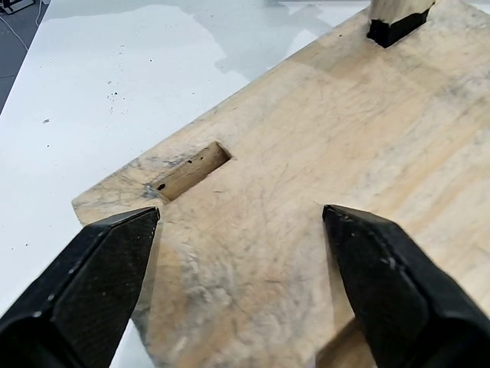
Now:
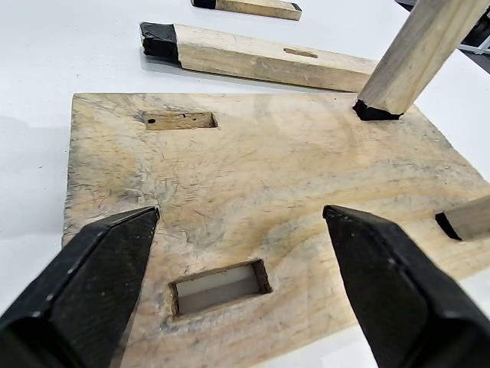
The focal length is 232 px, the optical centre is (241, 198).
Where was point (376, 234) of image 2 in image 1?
on the gripper
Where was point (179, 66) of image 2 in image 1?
out of view
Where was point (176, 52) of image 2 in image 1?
out of view
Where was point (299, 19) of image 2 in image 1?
out of view
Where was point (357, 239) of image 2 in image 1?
on the gripper
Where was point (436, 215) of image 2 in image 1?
out of view
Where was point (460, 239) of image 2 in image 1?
out of view
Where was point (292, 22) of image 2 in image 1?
out of view
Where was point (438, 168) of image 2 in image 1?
out of view
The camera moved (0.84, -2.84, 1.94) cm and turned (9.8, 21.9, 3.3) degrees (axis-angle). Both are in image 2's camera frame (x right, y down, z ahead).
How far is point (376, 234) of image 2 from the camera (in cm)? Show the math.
Match in image 1: it moves with the camera, so can't triangulate
Depth ≈ 6.7 cm
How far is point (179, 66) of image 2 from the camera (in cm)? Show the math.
Match in image 1: out of view, so can't triangulate
Depth ≈ 18.9 cm
